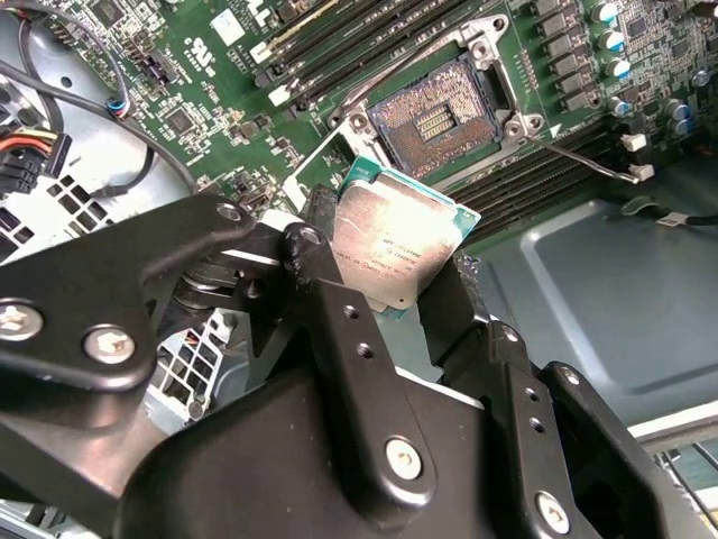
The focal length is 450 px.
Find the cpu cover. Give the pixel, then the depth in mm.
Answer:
(355, 137), 242 mm

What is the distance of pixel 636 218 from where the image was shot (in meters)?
0.248

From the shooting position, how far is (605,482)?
8.9 cm

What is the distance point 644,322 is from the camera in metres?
0.202

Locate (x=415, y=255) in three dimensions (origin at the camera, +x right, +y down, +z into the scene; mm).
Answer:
(19, -4, 149)

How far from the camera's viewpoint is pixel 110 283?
0.240 feet

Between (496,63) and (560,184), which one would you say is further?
(560,184)

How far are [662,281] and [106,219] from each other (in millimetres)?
317

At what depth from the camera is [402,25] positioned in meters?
0.215

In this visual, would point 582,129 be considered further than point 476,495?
Yes

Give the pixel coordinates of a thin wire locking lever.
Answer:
(591,165)

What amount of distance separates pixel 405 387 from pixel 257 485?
0.035m

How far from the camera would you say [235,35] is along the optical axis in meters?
0.220

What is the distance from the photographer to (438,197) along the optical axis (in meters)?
0.141

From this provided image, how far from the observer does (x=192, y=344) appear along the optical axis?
0.996 ft

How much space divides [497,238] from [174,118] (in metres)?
0.206

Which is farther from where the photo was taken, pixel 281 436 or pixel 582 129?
pixel 582 129

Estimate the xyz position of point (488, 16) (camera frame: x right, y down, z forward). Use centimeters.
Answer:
(6.4, -12.2, 21.4)
